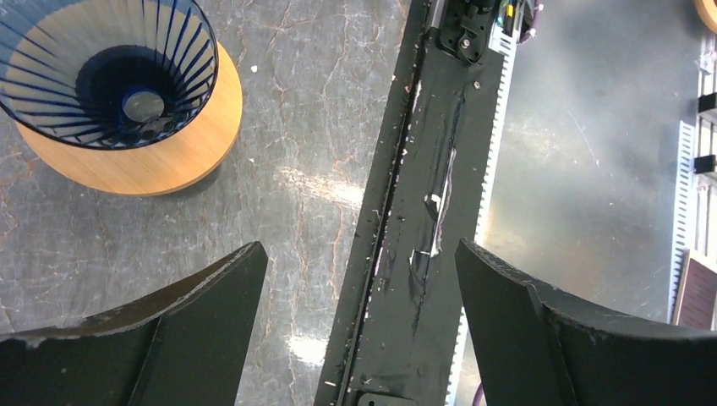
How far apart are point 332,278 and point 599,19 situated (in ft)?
1.884

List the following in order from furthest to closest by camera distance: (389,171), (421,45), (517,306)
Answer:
1. (421,45)
2. (389,171)
3. (517,306)

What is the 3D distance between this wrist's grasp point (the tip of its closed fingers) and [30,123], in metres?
0.153

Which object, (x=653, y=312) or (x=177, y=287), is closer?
(x=177, y=287)

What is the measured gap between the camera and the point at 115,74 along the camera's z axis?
219 mm

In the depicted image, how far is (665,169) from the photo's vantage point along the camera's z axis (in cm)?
57.4

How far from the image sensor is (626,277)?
20.30 inches

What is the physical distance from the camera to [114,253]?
321 mm

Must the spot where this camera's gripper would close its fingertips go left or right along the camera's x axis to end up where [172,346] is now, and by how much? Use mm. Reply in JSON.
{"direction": "left", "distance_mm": 39}

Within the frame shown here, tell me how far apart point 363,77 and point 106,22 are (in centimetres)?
26.9

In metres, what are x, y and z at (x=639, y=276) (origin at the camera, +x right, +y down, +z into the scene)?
(0.400, 0.105, 0.526)

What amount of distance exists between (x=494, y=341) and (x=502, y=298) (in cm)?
1.6

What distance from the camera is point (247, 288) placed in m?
0.125

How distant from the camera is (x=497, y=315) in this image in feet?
0.339

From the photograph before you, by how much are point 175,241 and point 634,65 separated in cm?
70.4

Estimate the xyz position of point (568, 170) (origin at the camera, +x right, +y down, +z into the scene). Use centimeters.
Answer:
(28.4, -4.6, 50.4)

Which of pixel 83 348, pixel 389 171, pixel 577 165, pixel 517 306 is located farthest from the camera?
pixel 577 165

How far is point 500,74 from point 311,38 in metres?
0.252

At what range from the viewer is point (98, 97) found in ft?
0.692

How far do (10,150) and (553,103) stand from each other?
1.997ft

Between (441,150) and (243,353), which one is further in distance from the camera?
(441,150)

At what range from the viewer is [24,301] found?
11.67 inches

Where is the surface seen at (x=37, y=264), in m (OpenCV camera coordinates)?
(-0.273, 0.051, 0.302)

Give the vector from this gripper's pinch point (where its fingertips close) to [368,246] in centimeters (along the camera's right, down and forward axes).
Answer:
(0.6, 2.8, 25.3)

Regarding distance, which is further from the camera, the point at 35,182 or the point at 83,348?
the point at 35,182

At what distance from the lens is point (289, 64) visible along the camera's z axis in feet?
1.296

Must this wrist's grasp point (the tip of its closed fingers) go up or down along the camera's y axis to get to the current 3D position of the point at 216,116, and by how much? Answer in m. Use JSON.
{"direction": "up", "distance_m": 0.073}
